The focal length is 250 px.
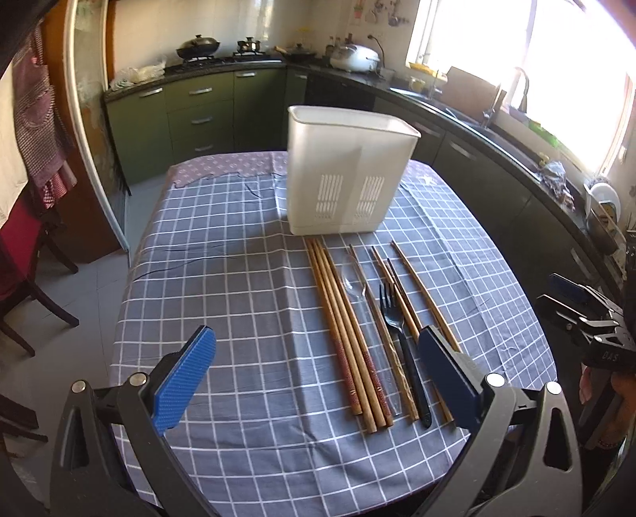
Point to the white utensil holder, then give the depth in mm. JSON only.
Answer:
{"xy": [345, 179], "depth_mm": 267}

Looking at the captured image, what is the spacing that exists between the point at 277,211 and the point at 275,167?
13.6cm

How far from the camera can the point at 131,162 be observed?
124.1 centimetres

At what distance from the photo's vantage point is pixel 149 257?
27.3 cm

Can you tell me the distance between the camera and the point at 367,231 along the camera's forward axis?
1.153 ft

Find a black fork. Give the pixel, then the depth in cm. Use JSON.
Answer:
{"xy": [409, 354], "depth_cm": 23.6}

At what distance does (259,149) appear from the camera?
1.830 m

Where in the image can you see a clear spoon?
[354,286]

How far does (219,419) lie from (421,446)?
19.5 centimetres

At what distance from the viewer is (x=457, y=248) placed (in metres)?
0.361

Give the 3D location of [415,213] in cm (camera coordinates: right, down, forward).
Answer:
(17.6, -8.3, 40.2)

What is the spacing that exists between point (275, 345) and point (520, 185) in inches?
34.79

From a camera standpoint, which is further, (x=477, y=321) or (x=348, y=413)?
(x=477, y=321)

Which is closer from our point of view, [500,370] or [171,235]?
[500,370]

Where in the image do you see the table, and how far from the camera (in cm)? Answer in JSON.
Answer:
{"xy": [223, 278], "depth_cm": 27.1}

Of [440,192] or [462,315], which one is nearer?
[462,315]

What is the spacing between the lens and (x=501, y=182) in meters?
0.645

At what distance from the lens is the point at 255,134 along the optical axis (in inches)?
66.88

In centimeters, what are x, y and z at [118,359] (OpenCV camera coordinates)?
(-21.3, 10.7, 18.3)

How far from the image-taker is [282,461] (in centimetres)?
15.8

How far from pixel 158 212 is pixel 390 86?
4.316 feet
